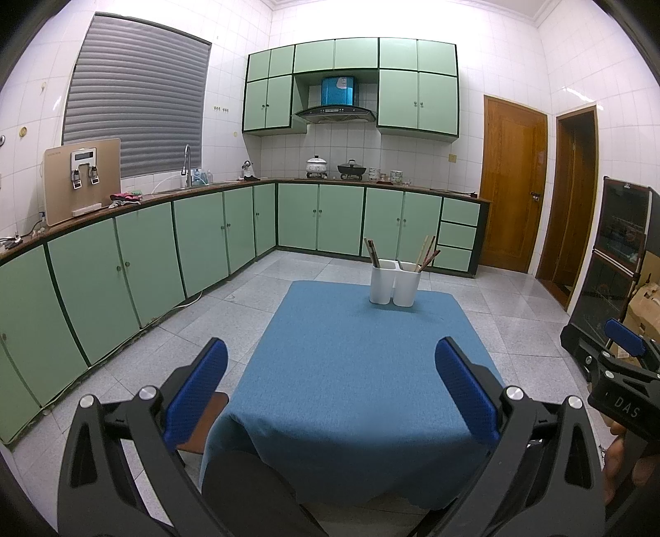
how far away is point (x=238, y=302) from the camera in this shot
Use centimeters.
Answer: 172.7 centimeters.
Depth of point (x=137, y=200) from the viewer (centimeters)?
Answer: 109.2 centimeters.
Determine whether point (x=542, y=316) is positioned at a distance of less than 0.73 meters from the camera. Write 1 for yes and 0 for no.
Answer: 0
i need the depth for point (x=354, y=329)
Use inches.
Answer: 25.9 inches.
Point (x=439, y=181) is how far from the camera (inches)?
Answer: 100.5 inches.
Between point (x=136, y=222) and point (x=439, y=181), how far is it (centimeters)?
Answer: 283.4 centimeters.
